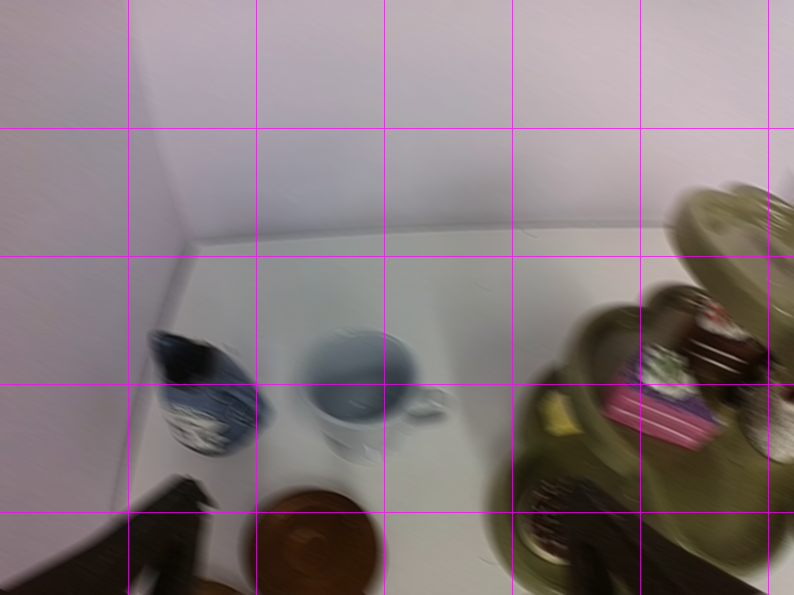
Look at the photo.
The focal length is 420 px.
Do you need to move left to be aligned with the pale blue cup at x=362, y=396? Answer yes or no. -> Yes.
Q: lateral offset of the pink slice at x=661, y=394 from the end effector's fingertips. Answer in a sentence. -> It's 15.4 cm to the right.
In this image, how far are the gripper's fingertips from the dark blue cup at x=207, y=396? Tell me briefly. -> Estimated at 26.5 cm.
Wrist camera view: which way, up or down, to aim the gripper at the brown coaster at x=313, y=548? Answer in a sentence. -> The gripper should go down.
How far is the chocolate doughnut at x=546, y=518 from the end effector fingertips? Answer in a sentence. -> The fingertips are 25.3 cm from the chocolate doughnut at x=546, y=518.
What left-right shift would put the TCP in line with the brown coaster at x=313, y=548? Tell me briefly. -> Maybe 5.7 cm to the left.
